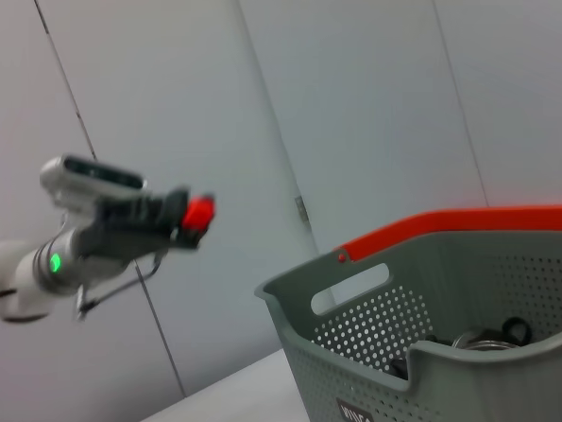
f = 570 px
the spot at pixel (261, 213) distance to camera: 98.8 cm.
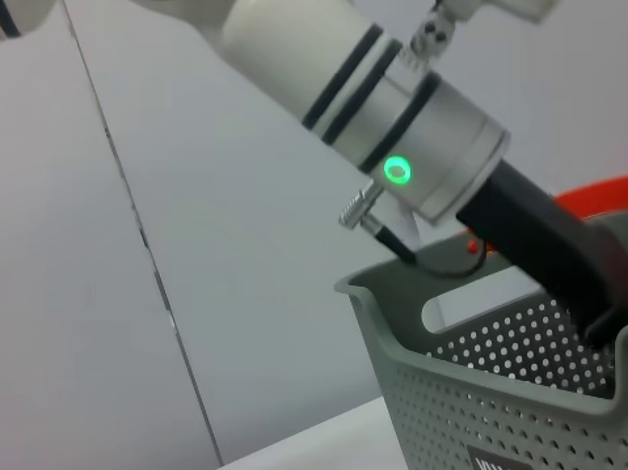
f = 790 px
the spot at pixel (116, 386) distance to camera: 87.0 cm.
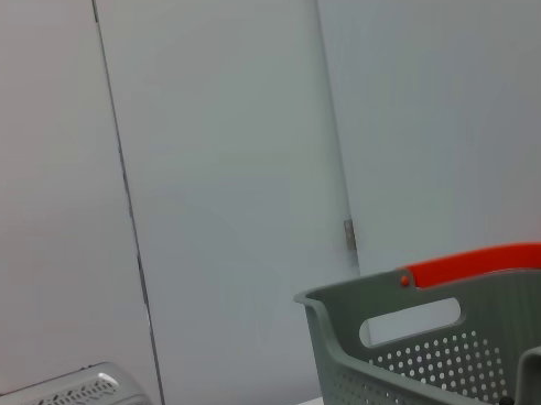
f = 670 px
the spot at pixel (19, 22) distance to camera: 87.4 cm.
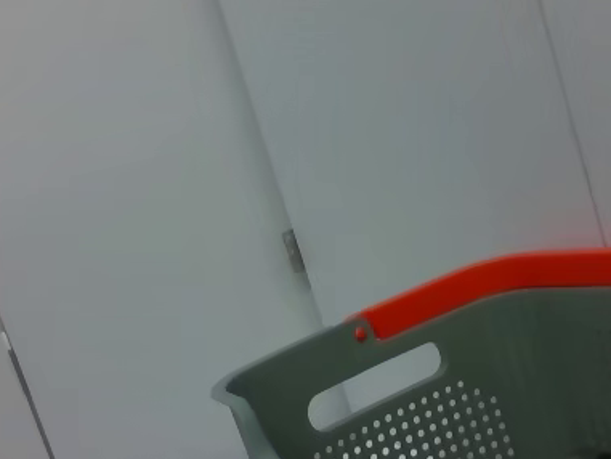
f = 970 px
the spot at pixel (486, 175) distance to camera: 72.2 cm.
